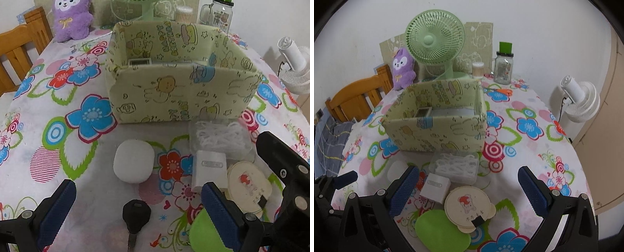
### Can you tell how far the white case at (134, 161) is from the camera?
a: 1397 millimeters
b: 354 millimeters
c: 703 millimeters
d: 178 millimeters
d

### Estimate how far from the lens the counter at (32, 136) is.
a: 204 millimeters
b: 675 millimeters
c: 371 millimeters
a

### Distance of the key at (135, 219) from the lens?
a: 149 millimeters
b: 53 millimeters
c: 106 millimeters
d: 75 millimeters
a

